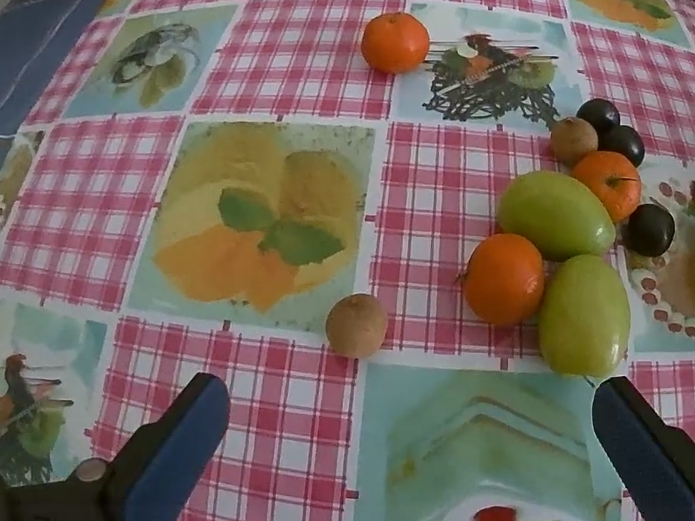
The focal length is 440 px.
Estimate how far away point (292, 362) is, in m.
0.20
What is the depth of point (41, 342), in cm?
18.7
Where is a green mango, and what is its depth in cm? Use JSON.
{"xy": [548, 208], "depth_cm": 20.7}
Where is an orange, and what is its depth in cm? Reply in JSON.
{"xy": [504, 279], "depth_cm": 19.5}
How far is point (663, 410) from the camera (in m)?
0.21
